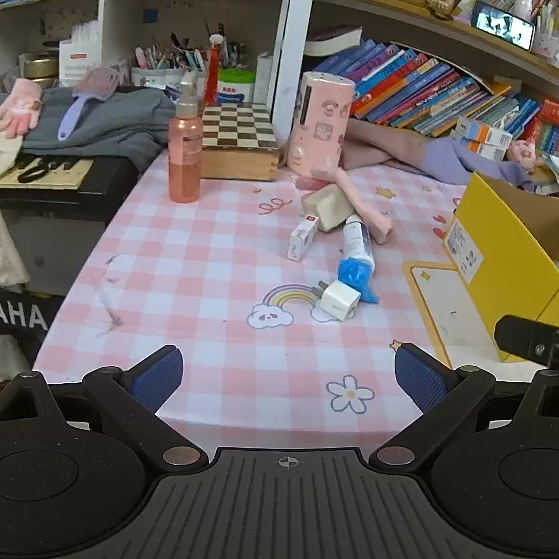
Q: Which half of a non-mirrored copy of this photo contains the part of the keyboard at 44,177, right or left?
1. left
2. right
A: 1. left
Q: With only the camera's flash lighting them and equally reflective surfaces, which should I tell someone will look dimmer, the white plug adapter at 340,300 or the pink cylinder at 321,124?
1. the white plug adapter
2. the pink cylinder
A: 2. the pink cylinder
Q: If you sort the beige block at 328,207 and the pink spray bottle at 185,153 by x ascending, which is at index 0, the beige block at 328,207 or the pink spray bottle at 185,153?
1. the pink spray bottle
2. the beige block
A: 1. the pink spray bottle
